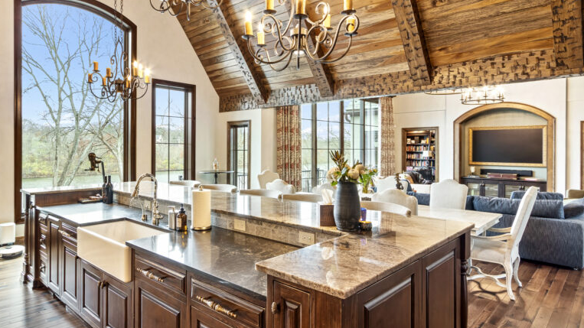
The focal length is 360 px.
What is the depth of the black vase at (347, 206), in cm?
195.3
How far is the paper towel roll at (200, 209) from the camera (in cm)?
256.6
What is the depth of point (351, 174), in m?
1.93
